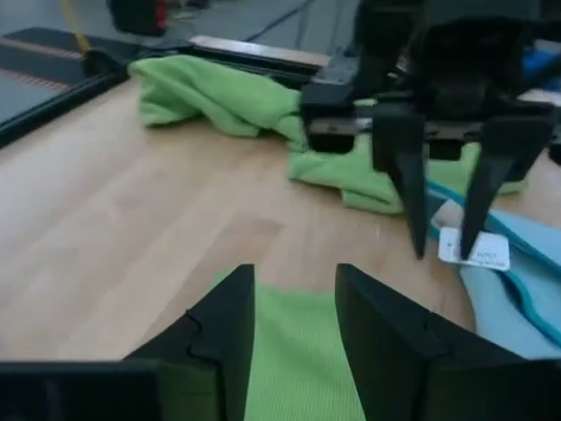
### Which way should a virtual pan shift the view, right or left, so that the green towel at (192, 88) drifts toward the centre?
Left.

### On a round trip from its current spot to the white tag at (489, 255) and back, does the gripper's outbound leg head left in the camera view?
No.

